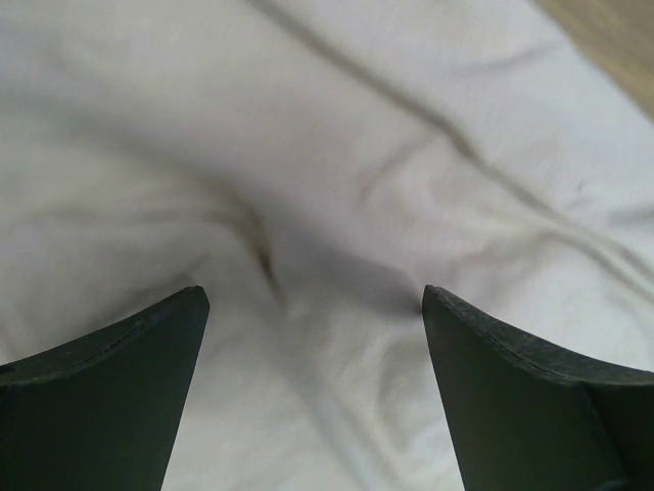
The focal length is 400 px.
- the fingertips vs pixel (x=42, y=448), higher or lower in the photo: higher
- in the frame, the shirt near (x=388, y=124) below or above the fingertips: above
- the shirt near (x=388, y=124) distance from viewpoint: 6.4 inches
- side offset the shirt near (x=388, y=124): right by 1.2 inches
